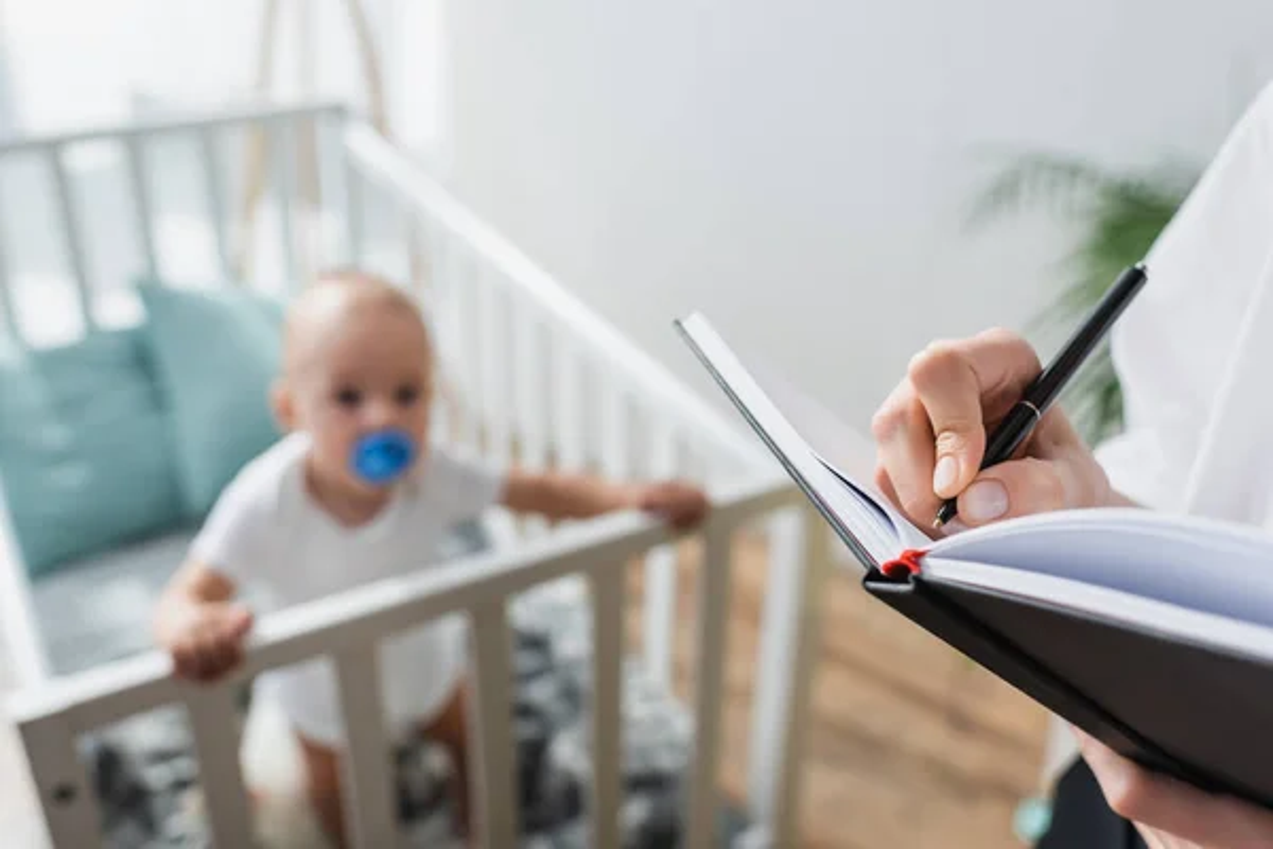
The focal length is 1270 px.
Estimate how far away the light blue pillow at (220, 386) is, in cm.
170.8
